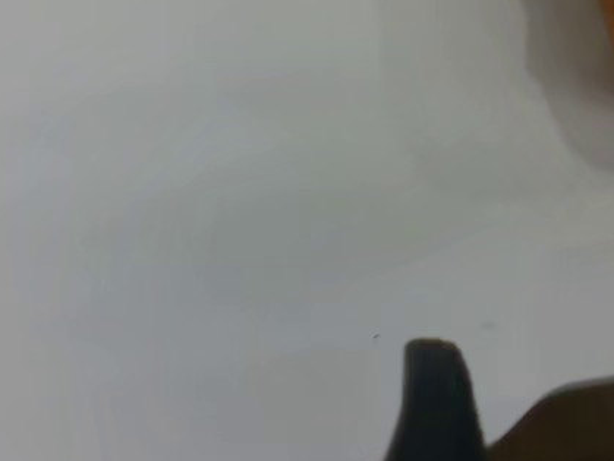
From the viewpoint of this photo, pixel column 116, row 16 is 0.561 metres away.
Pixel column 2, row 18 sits 0.564 metres from the camera.
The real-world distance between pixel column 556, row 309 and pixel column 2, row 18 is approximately 0.377 metres.
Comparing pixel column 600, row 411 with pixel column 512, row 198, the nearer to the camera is pixel column 512, row 198.
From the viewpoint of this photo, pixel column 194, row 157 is 0.523 metres away.
